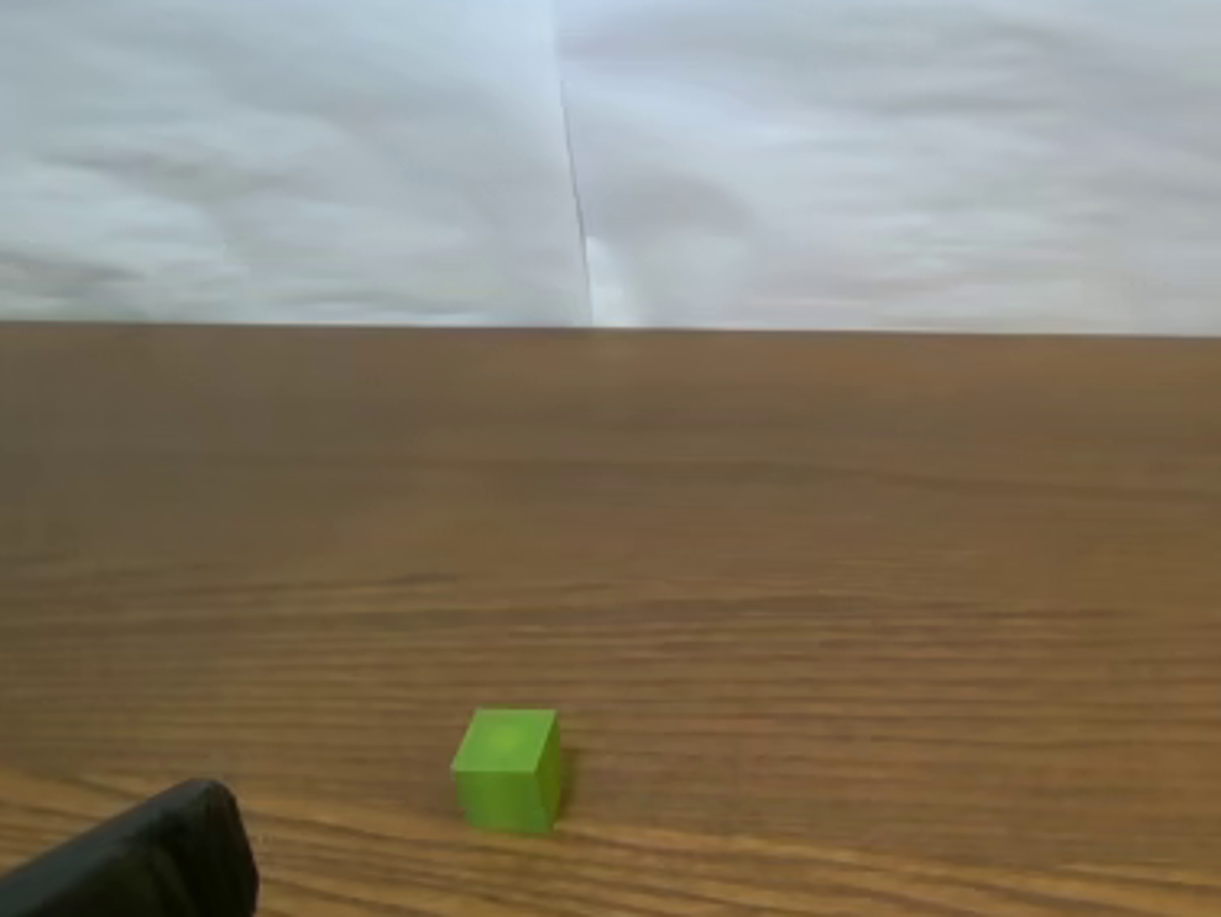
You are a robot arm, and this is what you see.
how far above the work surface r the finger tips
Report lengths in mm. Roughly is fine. 175 mm.
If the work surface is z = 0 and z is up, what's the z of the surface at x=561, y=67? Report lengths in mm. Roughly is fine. 156 mm.
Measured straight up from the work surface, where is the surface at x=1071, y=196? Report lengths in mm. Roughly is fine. 82 mm.
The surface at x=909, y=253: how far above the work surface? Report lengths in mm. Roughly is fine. 50 mm.
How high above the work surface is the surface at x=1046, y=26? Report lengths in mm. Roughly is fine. 170 mm.
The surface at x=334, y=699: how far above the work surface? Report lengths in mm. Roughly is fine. 0 mm.
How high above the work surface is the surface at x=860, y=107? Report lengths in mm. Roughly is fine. 132 mm.
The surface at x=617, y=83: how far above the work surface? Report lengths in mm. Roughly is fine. 147 mm.
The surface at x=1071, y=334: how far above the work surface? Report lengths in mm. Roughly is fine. 0 mm.
